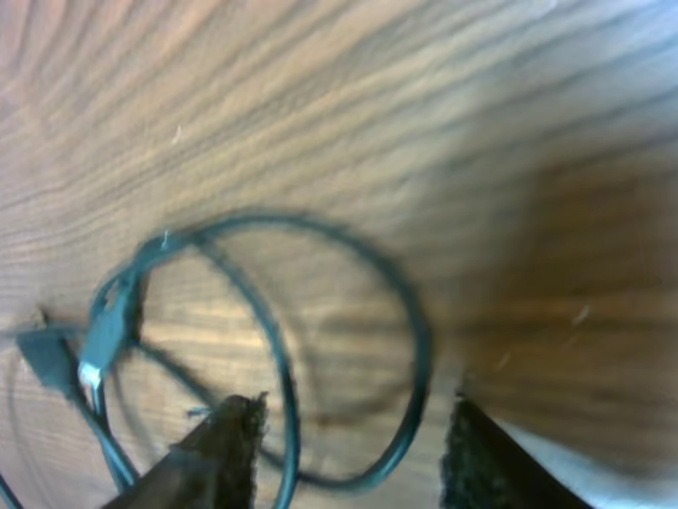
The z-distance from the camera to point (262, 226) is 0.128 m.
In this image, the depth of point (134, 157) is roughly 0.151 m.
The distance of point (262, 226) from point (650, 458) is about 0.104 m.
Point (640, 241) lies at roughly 0.082 m from the camera.
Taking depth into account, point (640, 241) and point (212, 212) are 0.109 m apart.
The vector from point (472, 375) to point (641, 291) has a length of 0.039 m.
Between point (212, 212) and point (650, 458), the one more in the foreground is point (650, 458).
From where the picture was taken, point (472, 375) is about 0.103 m away.
